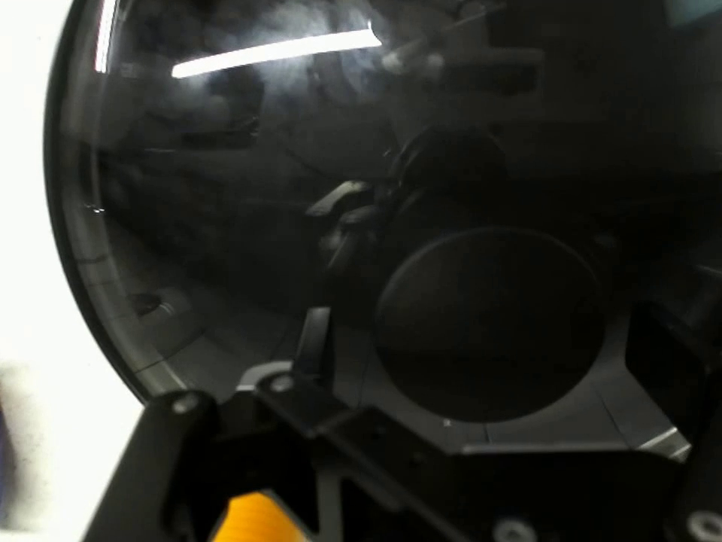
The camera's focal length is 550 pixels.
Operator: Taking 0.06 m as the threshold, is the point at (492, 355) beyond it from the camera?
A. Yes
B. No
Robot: A. Yes
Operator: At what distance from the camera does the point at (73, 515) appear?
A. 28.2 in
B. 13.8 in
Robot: B. 13.8 in
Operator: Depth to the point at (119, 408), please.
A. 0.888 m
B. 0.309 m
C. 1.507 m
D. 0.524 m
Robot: B. 0.309 m
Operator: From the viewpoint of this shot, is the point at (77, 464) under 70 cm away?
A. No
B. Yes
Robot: B. Yes
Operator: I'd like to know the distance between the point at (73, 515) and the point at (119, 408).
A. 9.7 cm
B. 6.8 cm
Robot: A. 9.7 cm
